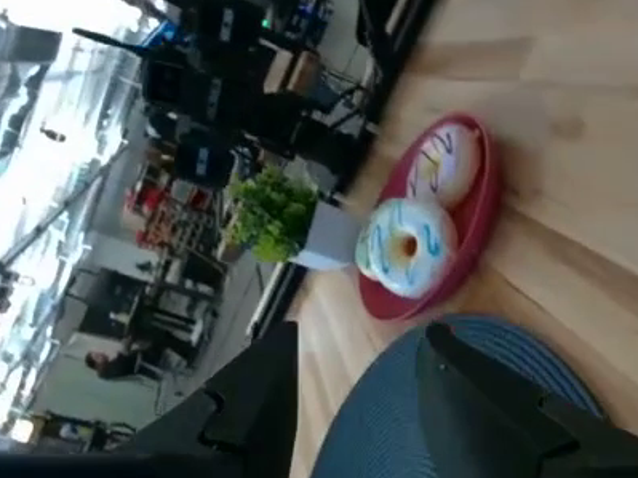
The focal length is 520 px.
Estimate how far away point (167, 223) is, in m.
4.744
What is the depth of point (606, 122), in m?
0.323
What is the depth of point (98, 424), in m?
4.266
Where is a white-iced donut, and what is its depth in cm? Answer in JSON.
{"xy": [413, 234], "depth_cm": 41.6}
